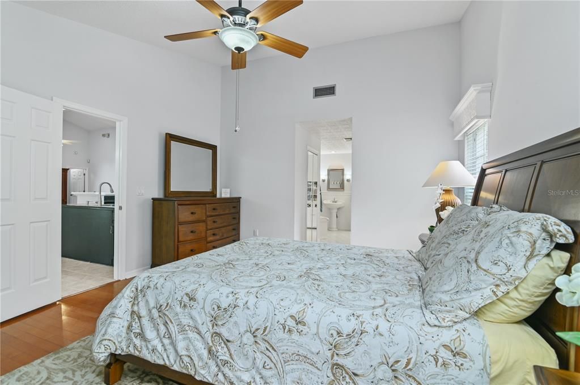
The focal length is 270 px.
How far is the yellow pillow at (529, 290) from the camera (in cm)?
99.8
